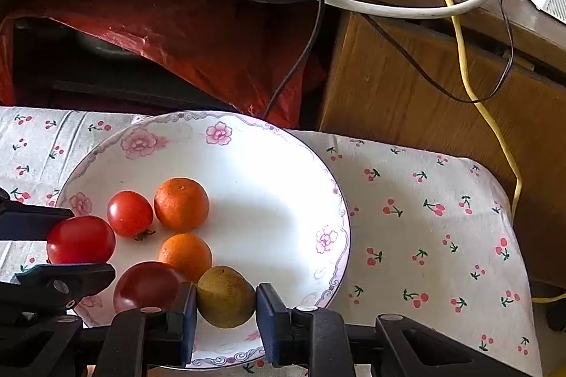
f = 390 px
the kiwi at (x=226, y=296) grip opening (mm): 25
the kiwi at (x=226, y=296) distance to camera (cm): 15
